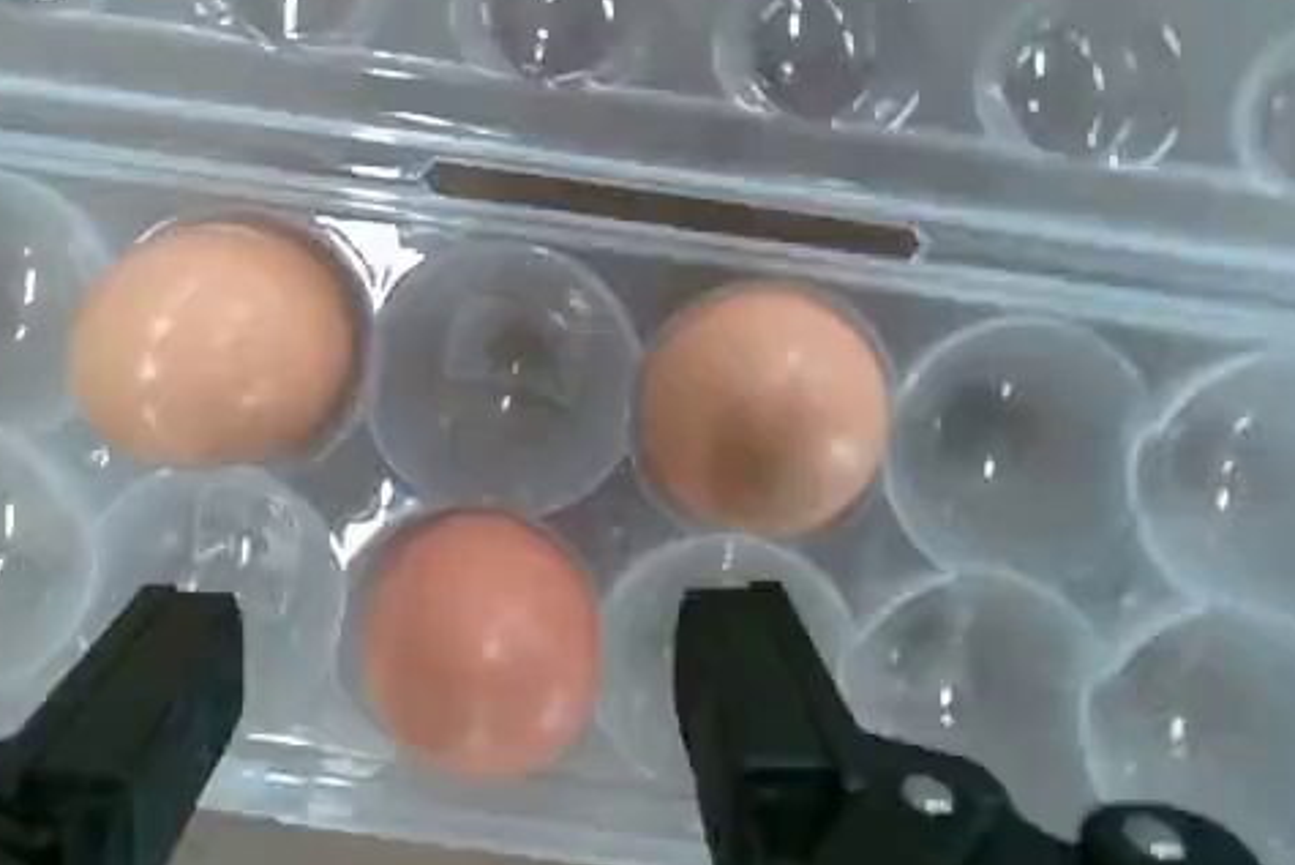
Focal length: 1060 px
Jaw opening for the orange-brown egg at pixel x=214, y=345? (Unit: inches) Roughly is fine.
approx. 2 inches
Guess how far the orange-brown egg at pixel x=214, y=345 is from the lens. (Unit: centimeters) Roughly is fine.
approx. 17 centimeters
